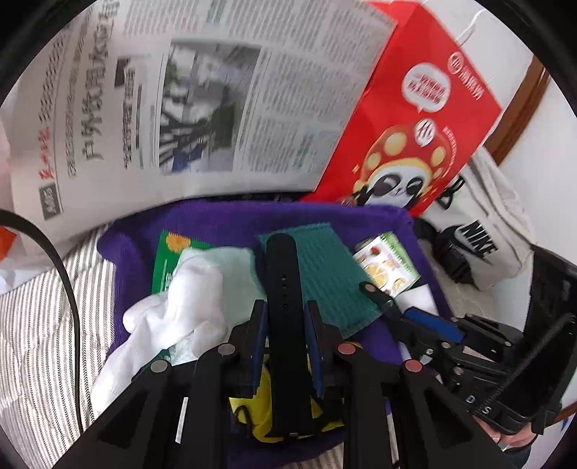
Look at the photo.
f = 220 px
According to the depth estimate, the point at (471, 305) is 29.4 cm from the camera.
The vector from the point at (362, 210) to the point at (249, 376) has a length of 22.9 cm.
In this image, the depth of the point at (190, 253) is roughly 13.8 cm.
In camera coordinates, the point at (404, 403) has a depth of 5.5 cm.
